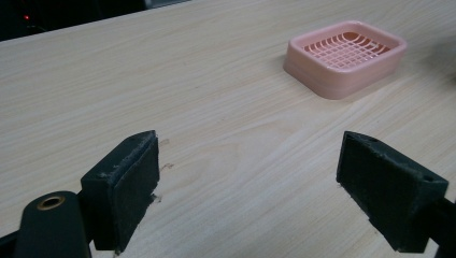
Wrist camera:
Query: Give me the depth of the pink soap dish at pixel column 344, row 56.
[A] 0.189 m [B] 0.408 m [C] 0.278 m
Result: C
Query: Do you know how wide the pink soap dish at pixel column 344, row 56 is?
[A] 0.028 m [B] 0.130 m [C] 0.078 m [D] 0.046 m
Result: B
